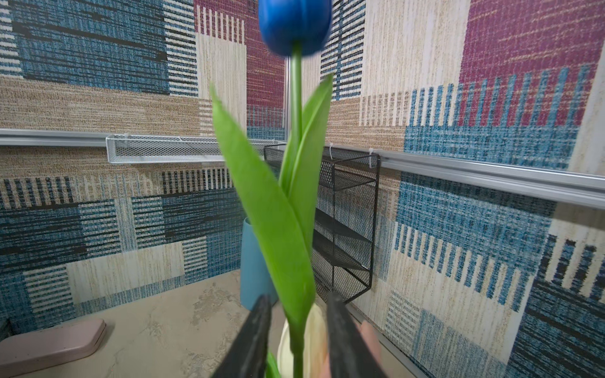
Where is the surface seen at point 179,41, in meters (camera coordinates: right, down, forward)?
(-0.313, -0.353, 0.554)

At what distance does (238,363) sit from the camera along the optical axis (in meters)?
0.061

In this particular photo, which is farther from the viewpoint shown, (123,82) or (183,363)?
(123,82)

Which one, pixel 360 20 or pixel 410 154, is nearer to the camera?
pixel 410 154

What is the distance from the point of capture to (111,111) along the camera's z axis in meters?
0.514

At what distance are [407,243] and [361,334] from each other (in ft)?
1.441

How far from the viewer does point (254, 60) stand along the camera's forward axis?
2.177 ft

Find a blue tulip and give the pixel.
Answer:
(295, 26)

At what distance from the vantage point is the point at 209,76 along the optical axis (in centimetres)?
60.7

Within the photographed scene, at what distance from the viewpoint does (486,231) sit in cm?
33.5

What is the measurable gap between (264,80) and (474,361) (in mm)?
802

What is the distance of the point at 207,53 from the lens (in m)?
0.593

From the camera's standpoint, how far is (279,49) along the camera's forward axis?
99mm

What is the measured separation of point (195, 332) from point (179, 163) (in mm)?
409

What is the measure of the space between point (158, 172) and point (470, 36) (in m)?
0.723

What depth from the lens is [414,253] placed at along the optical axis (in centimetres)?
43.9

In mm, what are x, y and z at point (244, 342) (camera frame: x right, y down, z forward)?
(-17, 47, 68)

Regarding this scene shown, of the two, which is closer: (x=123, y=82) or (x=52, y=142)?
(x=52, y=142)
